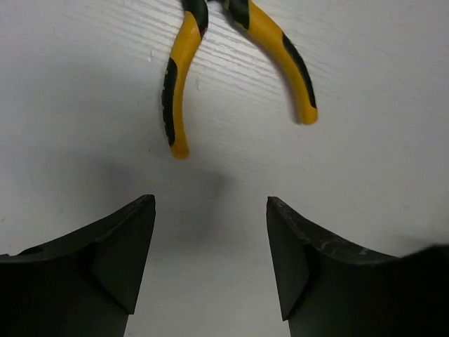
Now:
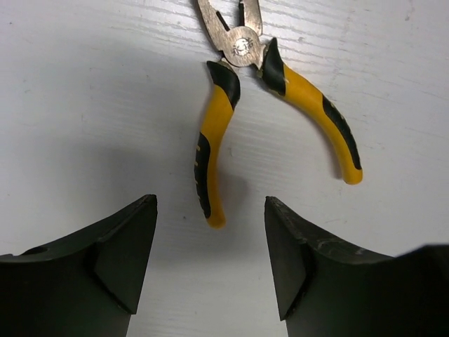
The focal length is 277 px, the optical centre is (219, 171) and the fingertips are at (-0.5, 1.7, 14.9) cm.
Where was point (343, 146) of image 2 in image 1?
[300, 83]
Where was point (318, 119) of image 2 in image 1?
[278, 54]
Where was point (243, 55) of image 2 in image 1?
out of view
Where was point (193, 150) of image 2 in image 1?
[161, 78]
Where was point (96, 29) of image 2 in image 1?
out of view
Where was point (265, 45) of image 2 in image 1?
out of view
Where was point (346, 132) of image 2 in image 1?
[303, 68]
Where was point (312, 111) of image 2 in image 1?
[272, 47]
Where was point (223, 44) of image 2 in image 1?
out of view
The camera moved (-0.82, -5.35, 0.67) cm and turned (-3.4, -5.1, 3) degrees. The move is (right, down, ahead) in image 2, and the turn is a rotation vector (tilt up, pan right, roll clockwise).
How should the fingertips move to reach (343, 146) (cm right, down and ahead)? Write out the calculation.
In image 1: (300, 83)
Lens distortion: small
Without the rotation = (300, 83) rotated by (3.4, 5.1, -3) degrees = (324, 56)
Shift in y = 56 - 146 = -90 px
Pixels from centre = 56 - 171 = -115 px
Depth = (focal length * move down - pixels from centre * move ahead) / shift = (277 * (-5.35) - (-115) * 0.67) / (-90) = (-1481.95 - (-77.05)) / (-90) = -1404.9 / (-90) = 15.6 cm
Right of the camera = (x - centre x) * depth / focal length = (343 - 219) * 15.6 / 277 = 7.0 cm
Down from the camera = (y - centre y) * depth / focal length = (146 - 171) * 15.6 / 277 = -1.4 cm
From the fingertips = (right, down, depth) - fingertips = (7.0, -1.4, 15.6) - (-0.5, 1.7, 14.9) = (7.5, -3.1, 0.7) cm
Between the fingers? no
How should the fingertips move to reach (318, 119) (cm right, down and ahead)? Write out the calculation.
In image 1: (278, 54)
Lens distortion: small
Without the rotation = (278, 54) rotated by (3.4, 5.1, -3) degrees = (299, 27)
Shift in y = 27 - 119 = -92 px
Pixels from centre = 27 - 171 = -144 px
Depth = (focal length * move down - pixels from centre * move ahead) / shift = (277 * (-5.35) - (-144) * 0.67) / (-92) = (-1481.95 - (-96.48)) / (-92) = -1385.47 / (-92) = 15.1 cm
Right of the camera = (x - centre x) * depth / focal length = (318 - 219) * 15.1 / 277 = 5.4 cm
Down from the camera = (y - centre y) * depth / focal length = (119 - 171) * 15.1 / 277 = -2.8 cm
From the fingertips = (right, down, depth) - fingertips = (5.4, -2.8, 15.1) - (-0.5, 1.7, 14.9) = (5.9, -4.5, 0.2) cm
Between the fingers? no
